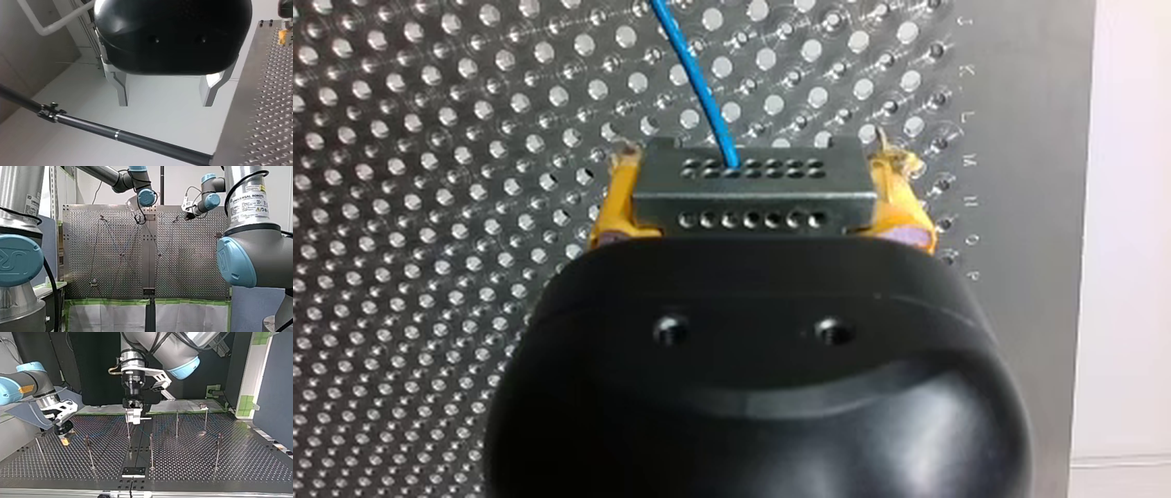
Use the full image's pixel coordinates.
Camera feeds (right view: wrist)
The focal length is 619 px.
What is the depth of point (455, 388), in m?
0.40
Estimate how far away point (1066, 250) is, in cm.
29.6
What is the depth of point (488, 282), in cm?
35.5
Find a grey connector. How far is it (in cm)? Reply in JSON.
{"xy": [754, 181], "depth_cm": 12.4}
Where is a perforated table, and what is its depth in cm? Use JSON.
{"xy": [448, 208], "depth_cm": 33.5}
